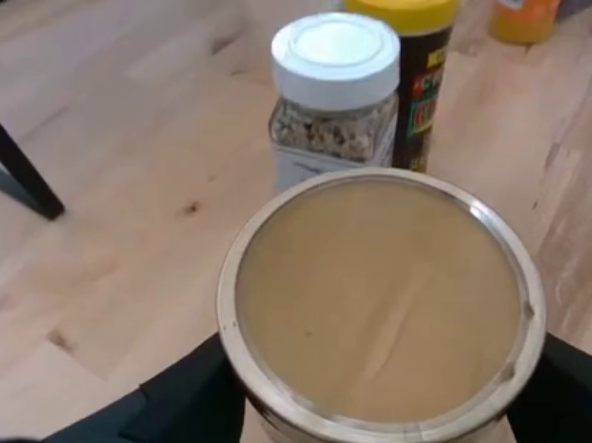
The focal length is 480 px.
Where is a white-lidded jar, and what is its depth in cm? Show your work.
Location: (334, 48)
Edges: (278, 102), (396, 102)
Span in the image = 396 − 278 = 118 px
True span ≈ 4.2 cm
Depth = focal length × true span ÷ span in the image = 480 × 4.2 ÷ 118 = 17.1 cm
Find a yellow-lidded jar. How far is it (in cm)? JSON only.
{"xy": [421, 69], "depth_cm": 20.0}
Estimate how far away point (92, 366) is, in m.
0.211
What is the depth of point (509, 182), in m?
0.274
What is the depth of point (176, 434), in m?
0.064
